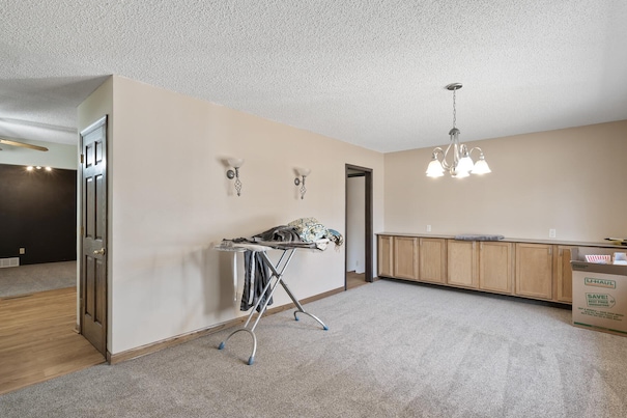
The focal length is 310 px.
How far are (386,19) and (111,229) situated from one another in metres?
2.60

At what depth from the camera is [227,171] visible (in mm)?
3371

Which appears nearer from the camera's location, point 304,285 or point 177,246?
point 177,246

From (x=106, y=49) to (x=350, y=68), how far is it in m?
1.79

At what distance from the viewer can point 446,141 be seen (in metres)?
4.96

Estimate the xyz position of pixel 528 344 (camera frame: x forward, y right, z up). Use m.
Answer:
(2.86, 2.03, -1.28)

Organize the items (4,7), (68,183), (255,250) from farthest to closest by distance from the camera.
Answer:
1. (68,183)
2. (255,250)
3. (4,7)

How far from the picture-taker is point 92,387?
2185 millimetres

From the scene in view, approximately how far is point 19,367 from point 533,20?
4451 mm

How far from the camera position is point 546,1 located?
1.68m

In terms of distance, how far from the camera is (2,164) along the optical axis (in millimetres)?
5808

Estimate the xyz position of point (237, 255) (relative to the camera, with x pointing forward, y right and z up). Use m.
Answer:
(3.27, -0.81, -0.50)

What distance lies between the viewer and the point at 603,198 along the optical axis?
396 centimetres

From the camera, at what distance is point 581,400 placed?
6.49 ft

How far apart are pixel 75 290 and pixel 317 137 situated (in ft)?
14.6

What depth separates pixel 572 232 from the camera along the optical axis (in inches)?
164

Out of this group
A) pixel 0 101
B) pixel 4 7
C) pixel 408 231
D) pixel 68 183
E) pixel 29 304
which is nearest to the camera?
pixel 4 7

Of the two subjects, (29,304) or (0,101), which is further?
(29,304)

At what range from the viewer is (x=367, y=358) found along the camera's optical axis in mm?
2586

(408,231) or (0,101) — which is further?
(408,231)

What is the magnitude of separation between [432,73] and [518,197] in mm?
3053

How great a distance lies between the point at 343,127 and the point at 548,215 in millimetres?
3163

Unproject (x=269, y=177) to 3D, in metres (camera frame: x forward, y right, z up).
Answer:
(3.84, -0.55, 0.39)
